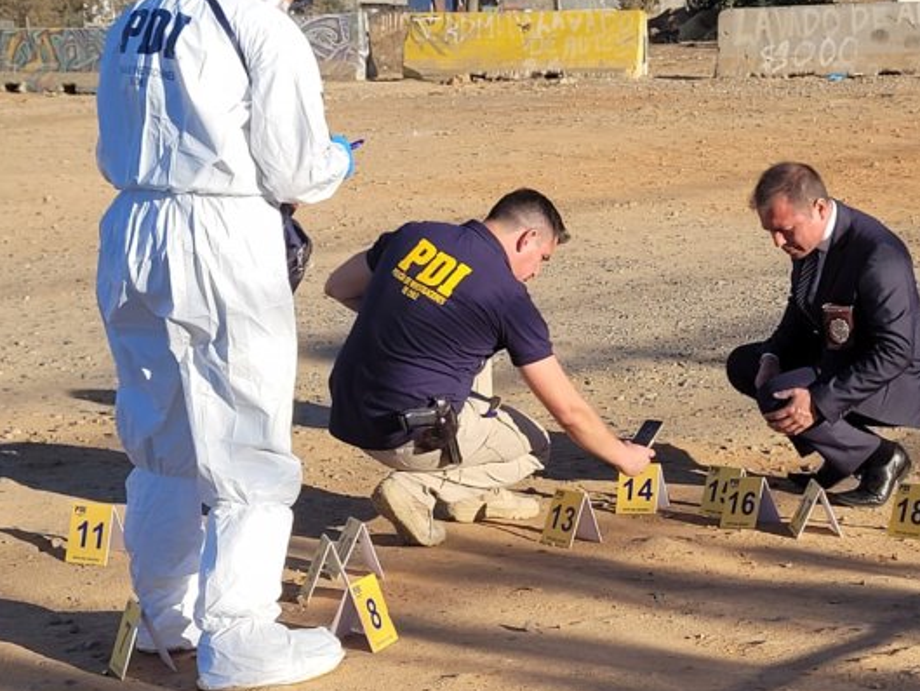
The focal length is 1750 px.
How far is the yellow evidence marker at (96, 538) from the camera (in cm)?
625.4
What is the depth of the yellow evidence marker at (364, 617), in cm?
529.7
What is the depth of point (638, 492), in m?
6.69
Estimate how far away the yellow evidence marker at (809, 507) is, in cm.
637.5
